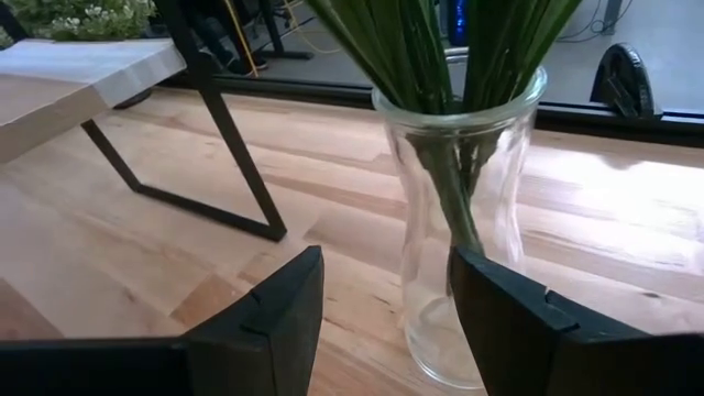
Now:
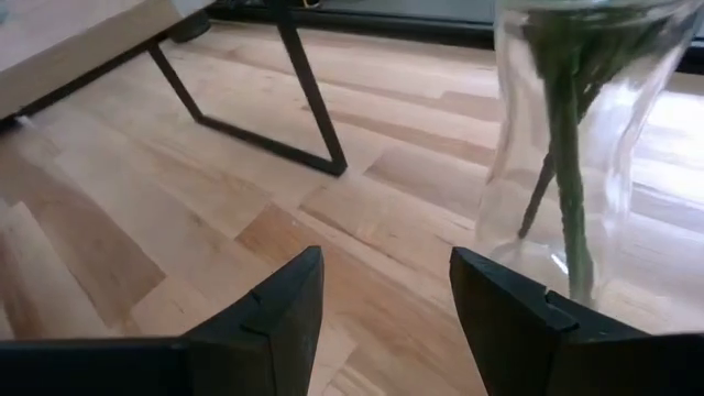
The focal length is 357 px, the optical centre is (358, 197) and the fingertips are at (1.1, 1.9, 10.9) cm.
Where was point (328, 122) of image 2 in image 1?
[262, 187]
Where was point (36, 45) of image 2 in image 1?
out of view
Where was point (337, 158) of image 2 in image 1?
[274, 223]
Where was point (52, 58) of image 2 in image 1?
out of view
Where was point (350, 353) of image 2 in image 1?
out of view
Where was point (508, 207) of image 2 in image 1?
[431, 267]
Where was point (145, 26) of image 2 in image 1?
[71, 118]
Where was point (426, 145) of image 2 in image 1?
[361, 206]
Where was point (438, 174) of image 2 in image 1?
[372, 234]
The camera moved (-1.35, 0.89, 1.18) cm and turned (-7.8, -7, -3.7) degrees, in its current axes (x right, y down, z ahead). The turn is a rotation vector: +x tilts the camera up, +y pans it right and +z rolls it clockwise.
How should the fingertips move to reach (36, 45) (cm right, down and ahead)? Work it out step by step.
In image 1: out of view, so can't triangulate
Depth by eye ≈ 12.3 cm
Right of the camera = (x − centre x) × depth / focal length = (36 − 358) × 12.3 / 357 = -11.1 cm
Down from the camera = (y − centre y) × depth / focal length = (45 − 197) × 12.3 / 357 = -5.2 cm
Offset = (right, down, depth) − fingertips = (-11.1, -5.2, 12.3) − (1.1, 1.9, 10.9) = (-12.2, -7.1, 1.4) cm
Between the fingers? no
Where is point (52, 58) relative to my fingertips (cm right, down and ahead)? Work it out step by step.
In image 1: out of view, so can't triangulate
Depth by eye ≈ 12.0 cm
Right of the camera ≈ -10.5 cm
Down from the camera ≈ -4.7 cm
Offset = (right, down, depth) − fingertips = (-10.5, -4.7, 12.0) − (1.1, 1.9, 10.9) = (-11.6, -6.6, 1.1) cm
Between the fingers? no
